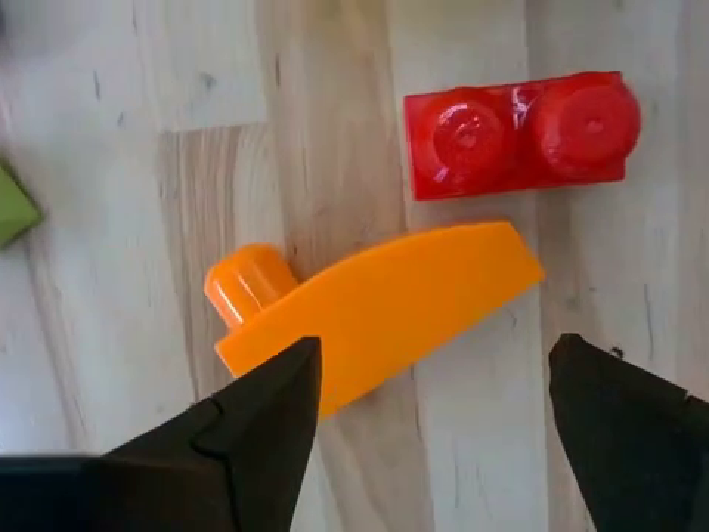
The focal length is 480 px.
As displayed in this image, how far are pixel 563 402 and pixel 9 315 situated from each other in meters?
0.203

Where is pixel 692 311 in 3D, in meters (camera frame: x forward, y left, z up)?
(0.156, -0.117, -0.016)

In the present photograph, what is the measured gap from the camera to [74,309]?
18.9 centimetres

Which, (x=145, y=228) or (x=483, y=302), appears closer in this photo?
(x=483, y=302)

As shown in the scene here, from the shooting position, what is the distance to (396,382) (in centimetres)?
17.6

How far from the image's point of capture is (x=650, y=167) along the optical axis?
150mm

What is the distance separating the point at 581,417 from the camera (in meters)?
0.084

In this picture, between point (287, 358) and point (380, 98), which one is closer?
point (287, 358)

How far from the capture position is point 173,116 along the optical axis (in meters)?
0.171

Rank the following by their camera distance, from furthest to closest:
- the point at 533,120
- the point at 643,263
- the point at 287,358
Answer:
1. the point at 643,263
2. the point at 533,120
3. the point at 287,358

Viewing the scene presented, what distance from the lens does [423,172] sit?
0.132 meters

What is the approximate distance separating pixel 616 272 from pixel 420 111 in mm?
89

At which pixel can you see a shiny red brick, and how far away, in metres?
(520, 133), 0.124 metres

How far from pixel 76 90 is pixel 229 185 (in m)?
0.063

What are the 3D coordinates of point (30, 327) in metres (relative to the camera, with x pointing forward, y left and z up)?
(0.193, 0.126, -0.024)

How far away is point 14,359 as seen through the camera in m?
0.197

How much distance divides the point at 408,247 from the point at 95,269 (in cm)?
12.3

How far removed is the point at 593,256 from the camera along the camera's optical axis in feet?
0.518
